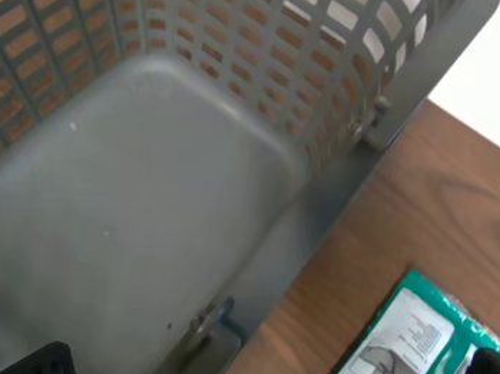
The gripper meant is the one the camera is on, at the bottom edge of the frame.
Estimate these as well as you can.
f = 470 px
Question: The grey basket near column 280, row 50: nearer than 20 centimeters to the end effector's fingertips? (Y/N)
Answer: N

